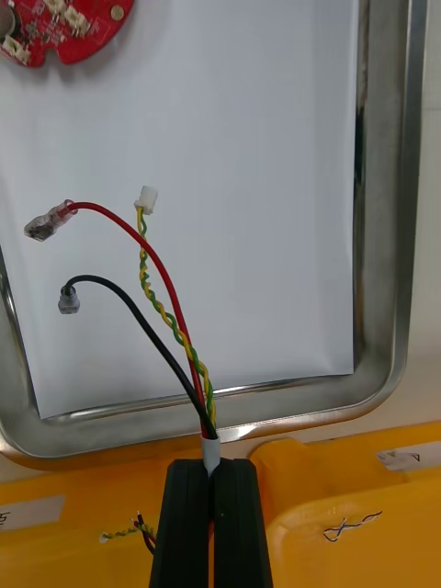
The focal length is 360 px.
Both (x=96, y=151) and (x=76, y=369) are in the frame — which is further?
(x=76, y=369)

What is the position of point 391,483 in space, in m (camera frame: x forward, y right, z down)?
(0.213, 0.107, 0.113)

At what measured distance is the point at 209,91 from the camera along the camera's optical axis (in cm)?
19.5

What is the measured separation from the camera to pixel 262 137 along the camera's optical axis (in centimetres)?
20.6

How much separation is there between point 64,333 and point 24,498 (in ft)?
0.36

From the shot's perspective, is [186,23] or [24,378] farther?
[24,378]

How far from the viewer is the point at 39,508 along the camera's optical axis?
0.22m

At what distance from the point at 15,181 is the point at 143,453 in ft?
0.57

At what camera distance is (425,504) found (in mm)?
214

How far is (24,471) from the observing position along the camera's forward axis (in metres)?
0.24

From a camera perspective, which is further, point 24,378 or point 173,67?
point 24,378

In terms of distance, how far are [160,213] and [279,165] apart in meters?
0.07

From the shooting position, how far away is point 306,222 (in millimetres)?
224

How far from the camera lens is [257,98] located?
200mm

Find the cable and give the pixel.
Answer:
[199, 405]

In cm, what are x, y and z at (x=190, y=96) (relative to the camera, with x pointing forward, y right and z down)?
(19.5, -1.2, -10.7)

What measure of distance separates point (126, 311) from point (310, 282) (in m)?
0.12

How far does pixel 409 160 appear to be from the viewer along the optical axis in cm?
19.2
